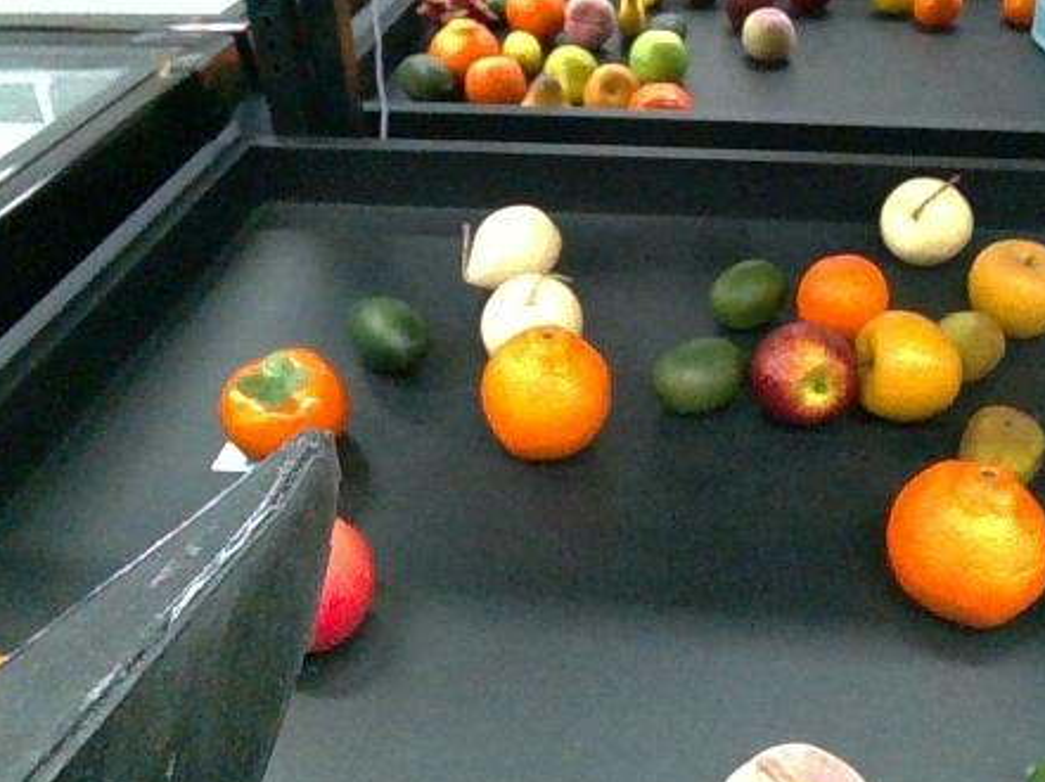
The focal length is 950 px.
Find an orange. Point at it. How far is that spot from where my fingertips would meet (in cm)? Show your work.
Where the fingertips would meet: pixel (711, 467), depth: about 10.0 cm
Orange: pixel (965, 534), depth: about 54.8 cm
Ahead = object depth - fingertip depth = 54.8 - 10.0 = 44.8 cm
Right of the fingertips: about 18.4 cm
Down from the fingertips: about 14.0 cm
Total distance = sqrt(ahead^2 + right^2 + down^2) = sqrt(44.8^2 + 18.4^2 + 14.0^2) = 50.4 cm
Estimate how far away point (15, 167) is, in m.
0.82
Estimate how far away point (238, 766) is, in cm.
8.2
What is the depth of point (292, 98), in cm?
103.2
